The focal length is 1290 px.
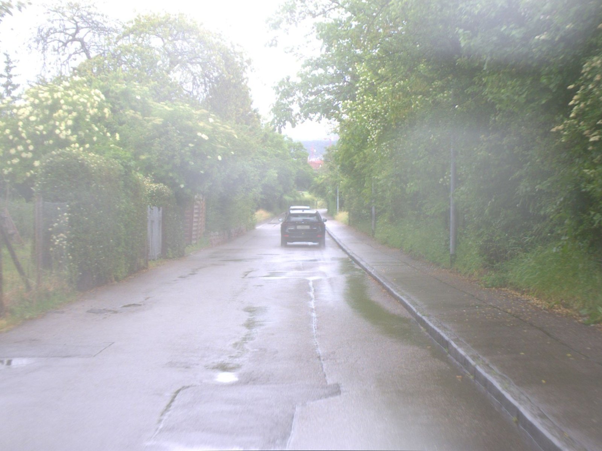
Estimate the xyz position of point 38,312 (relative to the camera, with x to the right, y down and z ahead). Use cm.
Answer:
(-345, 113, 1692)

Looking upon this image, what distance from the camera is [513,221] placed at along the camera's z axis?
20817mm

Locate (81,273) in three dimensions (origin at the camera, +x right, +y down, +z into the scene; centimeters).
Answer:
(-343, 75, 2014)

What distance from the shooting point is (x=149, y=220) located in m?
28.3

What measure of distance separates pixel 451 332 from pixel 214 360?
2824mm

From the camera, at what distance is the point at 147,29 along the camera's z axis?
2077 inches

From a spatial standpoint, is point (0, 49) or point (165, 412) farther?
point (0, 49)

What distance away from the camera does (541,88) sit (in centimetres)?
1378

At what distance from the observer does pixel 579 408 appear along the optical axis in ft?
28.3

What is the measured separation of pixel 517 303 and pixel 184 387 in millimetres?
7293

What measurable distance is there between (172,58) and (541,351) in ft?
129

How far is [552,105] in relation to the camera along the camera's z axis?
1359 centimetres

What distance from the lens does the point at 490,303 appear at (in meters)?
17.3

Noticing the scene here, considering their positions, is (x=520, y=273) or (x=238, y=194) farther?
(x=238, y=194)

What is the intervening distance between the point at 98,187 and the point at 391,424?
13.7 meters

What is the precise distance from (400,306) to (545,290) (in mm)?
2331

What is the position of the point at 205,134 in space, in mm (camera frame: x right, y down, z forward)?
(-2760, -2637, 37500)

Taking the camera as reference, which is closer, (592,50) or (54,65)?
(592,50)

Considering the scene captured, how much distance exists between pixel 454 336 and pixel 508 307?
10.3 feet

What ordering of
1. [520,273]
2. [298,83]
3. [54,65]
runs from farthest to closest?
[54,65] > [298,83] > [520,273]

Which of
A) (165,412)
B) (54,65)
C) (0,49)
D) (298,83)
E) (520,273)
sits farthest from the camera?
(54,65)

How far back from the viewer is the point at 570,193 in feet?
53.5

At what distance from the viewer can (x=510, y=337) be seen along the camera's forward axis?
12.9 m
